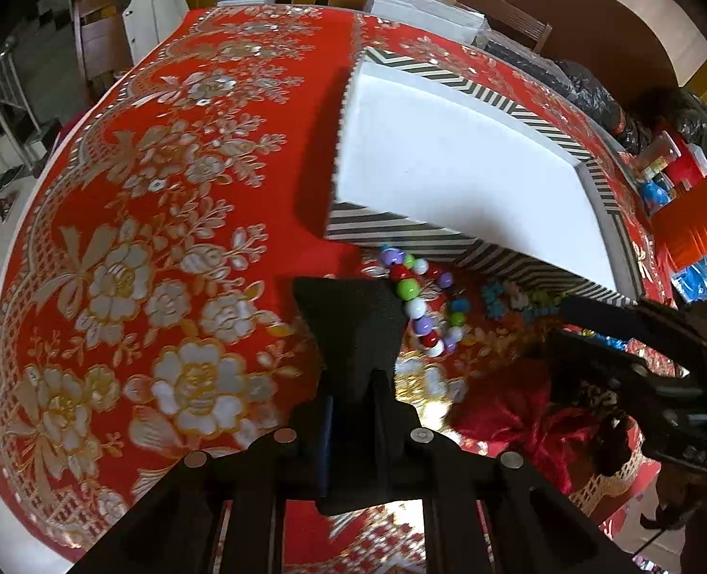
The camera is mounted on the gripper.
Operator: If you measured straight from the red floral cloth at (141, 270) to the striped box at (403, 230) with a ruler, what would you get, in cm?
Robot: 15.0 centimeters.
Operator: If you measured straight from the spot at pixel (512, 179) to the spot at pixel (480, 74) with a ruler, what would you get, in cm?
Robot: 27.8 centimeters.
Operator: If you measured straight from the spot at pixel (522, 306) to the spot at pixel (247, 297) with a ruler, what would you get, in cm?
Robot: 17.5 centimeters.
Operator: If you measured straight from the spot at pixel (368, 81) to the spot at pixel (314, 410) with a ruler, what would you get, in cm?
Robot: 29.8 centimeters.
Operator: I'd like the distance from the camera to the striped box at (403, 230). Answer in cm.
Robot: 14.7 centimeters.
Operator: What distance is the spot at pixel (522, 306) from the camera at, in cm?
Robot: 17.8 centimeters.
